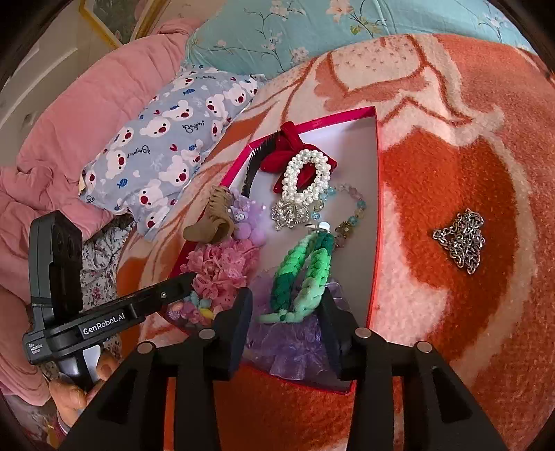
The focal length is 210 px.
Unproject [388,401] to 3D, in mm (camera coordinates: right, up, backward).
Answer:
(31, -48, -43)

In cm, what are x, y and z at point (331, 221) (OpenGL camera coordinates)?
(4.3, 1.5, -18.1)

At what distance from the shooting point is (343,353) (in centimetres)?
7.1

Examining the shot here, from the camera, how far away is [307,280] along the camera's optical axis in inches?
4.27

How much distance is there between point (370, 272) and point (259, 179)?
0.208 m

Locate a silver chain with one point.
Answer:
(461, 239)

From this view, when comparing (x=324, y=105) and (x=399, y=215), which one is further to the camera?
(x=324, y=105)

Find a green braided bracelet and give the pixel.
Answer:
(305,274)

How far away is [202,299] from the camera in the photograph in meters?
0.167

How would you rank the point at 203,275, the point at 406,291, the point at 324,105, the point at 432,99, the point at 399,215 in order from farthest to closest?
the point at 324,105, the point at 432,99, the point at 203,275, the point at 399,215, the point at 406,291

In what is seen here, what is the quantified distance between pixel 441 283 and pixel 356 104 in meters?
0.295

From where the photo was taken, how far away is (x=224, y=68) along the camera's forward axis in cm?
51.4

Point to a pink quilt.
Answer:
(69, 114)

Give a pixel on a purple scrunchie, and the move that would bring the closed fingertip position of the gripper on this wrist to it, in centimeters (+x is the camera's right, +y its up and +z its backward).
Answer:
[295, 343], offset (0.6, -2.1, 2.2)

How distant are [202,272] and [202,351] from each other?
123 millimetres

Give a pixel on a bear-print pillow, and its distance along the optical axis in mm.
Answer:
(167, 145), 403 mm

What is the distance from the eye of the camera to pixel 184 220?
0.354 meters

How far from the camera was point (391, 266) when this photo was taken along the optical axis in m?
0.139

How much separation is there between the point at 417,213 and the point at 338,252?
7.6 cm

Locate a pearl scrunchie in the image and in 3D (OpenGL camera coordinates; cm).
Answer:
(305,173), at (2.6, 6.9, -21.9)

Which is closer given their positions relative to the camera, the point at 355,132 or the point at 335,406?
the point at 335,406

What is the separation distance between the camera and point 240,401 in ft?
0.416

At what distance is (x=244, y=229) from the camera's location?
0.658 feet
